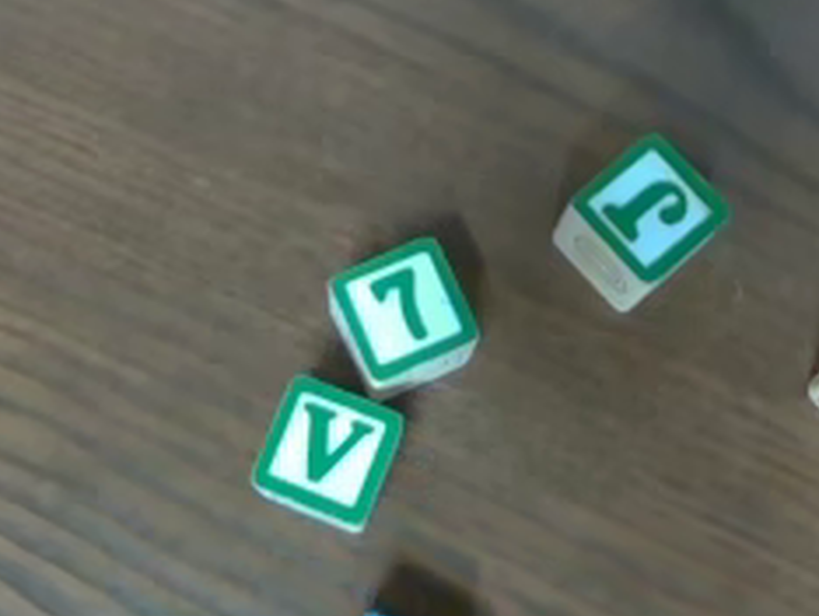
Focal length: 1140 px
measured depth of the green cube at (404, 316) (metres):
0.285
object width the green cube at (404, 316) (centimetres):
3.1
